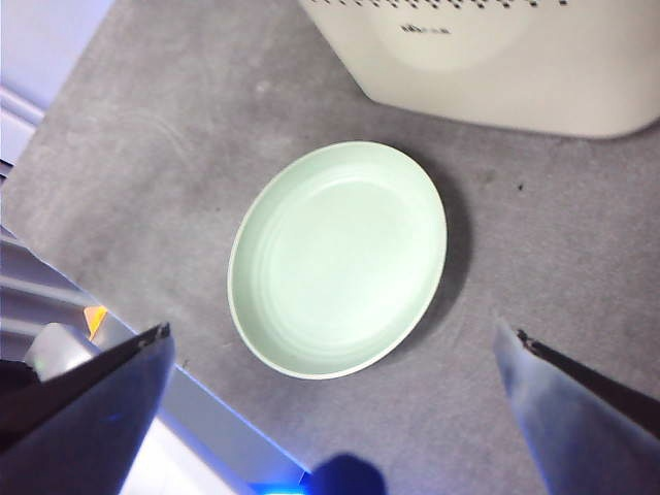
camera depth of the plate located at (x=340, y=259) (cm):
38.3
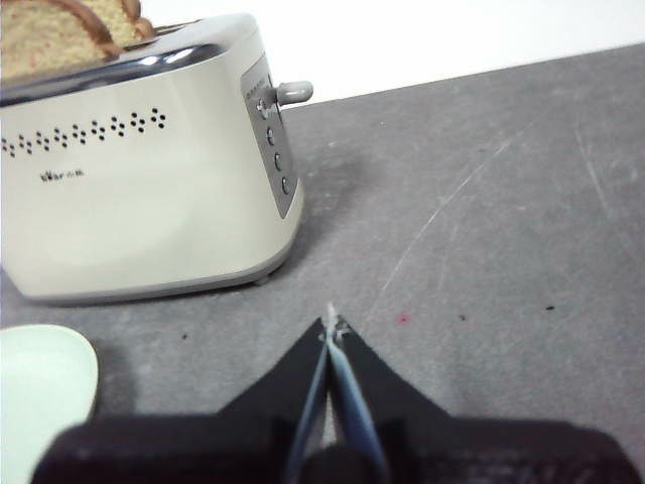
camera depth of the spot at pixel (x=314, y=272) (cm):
36.3
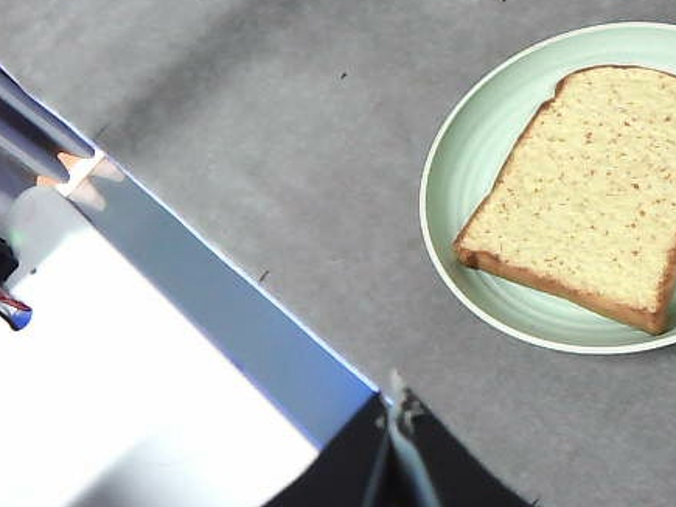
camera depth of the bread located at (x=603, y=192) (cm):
35.7
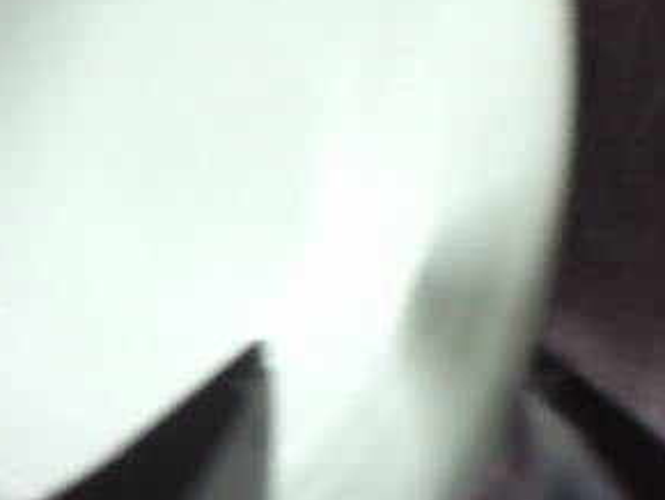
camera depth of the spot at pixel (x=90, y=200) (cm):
17.6
